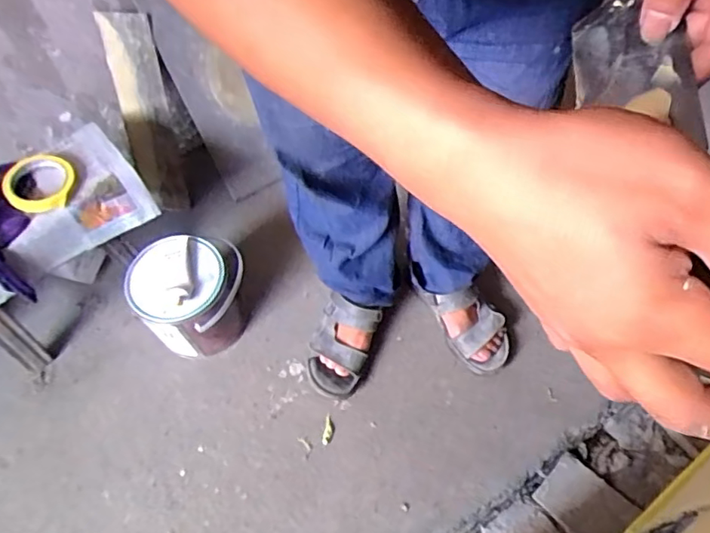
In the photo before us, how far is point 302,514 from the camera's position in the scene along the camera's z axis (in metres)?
0.849

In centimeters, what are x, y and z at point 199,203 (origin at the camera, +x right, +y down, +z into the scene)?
(-31.3, -12.7, 114.3)

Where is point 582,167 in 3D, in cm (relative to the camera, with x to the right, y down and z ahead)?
(6.9, -3.0, 16.3)

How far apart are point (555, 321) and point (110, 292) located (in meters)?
0.987

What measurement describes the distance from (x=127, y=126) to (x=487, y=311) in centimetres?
74.7

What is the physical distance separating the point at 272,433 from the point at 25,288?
1.401ft

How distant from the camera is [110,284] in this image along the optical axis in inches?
41.34

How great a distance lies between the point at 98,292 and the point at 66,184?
28.1cm

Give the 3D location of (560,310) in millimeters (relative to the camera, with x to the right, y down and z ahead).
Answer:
(71, 15, 188)

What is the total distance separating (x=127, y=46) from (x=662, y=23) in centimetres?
88.8

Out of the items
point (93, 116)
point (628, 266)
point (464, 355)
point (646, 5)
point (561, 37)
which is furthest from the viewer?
point (93, 116)

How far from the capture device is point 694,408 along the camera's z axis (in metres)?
0.183

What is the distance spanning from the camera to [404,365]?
3.166 ft

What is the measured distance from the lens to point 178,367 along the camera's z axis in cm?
99.1

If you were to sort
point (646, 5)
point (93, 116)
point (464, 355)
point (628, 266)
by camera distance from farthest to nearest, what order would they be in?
point (93, 116) → point (464, 355) → point (646, 5) → point (628, 266)

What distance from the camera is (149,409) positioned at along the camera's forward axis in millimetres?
945

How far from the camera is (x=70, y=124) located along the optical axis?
40.26 inches

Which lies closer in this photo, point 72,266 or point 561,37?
point 561,37

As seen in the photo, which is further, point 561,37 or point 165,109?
point 165,109

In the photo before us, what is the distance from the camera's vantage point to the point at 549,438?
88.8 cm

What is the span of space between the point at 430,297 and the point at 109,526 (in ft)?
1.984

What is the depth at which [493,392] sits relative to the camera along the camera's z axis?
94.4 centimetres

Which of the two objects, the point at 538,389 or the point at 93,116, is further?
the point at 93,116
